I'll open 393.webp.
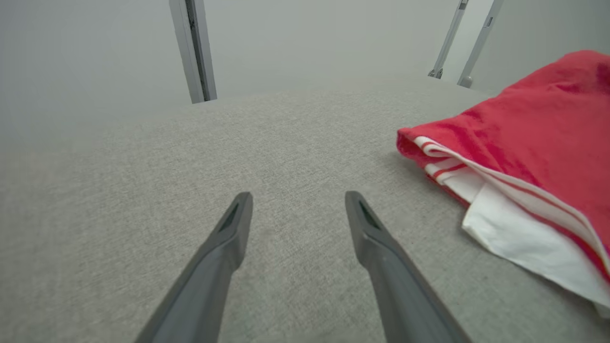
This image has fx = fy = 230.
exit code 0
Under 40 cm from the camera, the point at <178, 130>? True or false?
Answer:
true
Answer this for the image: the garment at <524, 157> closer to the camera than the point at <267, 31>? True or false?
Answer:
true
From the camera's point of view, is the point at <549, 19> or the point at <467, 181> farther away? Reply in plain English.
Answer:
The point at <549, 19> is more distant.
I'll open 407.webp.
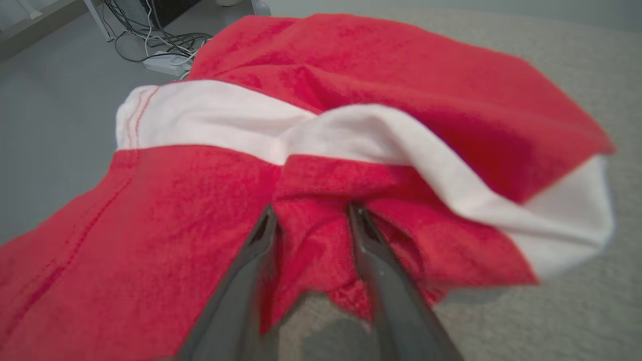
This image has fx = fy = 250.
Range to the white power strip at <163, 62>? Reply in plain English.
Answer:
Close to 102.6 cm.
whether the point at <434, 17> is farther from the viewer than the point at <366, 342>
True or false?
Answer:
true
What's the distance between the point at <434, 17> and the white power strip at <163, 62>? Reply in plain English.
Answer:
Around 120.8 cm.
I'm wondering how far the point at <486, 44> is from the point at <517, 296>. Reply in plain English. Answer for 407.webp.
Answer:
Approximately 15.8 cm.
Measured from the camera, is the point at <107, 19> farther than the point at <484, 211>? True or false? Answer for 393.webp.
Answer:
true
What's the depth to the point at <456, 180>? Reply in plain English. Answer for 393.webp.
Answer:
16.8 cm from the camera.
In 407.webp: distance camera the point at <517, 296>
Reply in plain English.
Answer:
That's 7.6 cm.
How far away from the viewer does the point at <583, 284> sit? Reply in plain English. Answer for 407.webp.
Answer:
Around 7.4 cm.
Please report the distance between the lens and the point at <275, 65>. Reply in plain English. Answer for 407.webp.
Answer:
The camera is 13.4 cm from the point at <275, 65>.
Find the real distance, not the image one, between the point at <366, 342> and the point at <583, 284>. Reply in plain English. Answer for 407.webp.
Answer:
~7.2 cm
